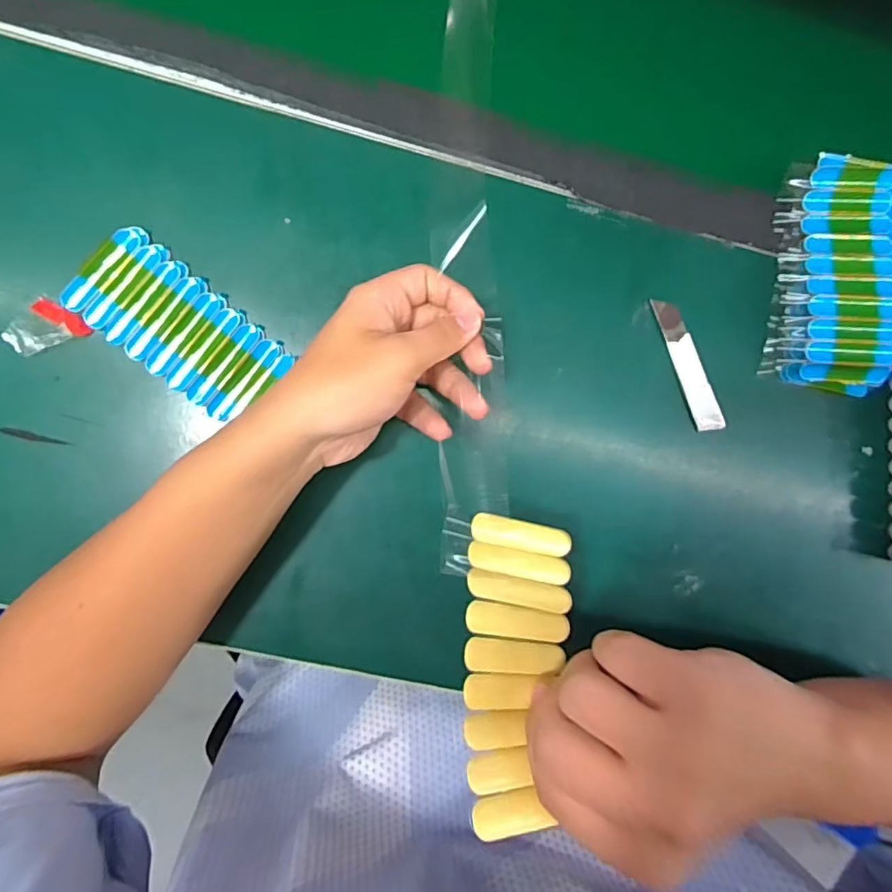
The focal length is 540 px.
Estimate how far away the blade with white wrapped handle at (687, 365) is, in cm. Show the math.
Edges: (660, 300), (713, 430)
Real span ≈ 9.9 cm
Span in pixels = √((713 - 660)² + (430 - 300)²) = 140 px
Distance = focal length × real span / span in pixels = 540 × 9.9 / 140 = 38.2 cm
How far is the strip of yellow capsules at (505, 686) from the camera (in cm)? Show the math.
Edges: (515, 518), (511, 838)
Real span ≈ 16.1 cm
Span in pixels = √((515 - 511)² + (838 - 518)²) = 320 px
Distance = focal length × real span / span in pixels = 540 × 16.1 / 320 = 27.2 cm
